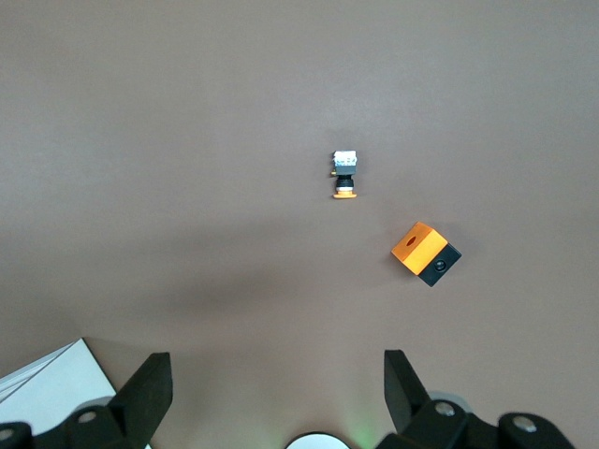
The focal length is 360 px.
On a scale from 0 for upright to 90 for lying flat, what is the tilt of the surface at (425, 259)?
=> 89°
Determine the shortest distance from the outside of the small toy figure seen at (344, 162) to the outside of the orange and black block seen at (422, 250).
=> 4.3 inches
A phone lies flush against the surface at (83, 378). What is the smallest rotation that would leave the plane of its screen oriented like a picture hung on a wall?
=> 2°
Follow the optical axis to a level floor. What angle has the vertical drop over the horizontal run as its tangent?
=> 80°
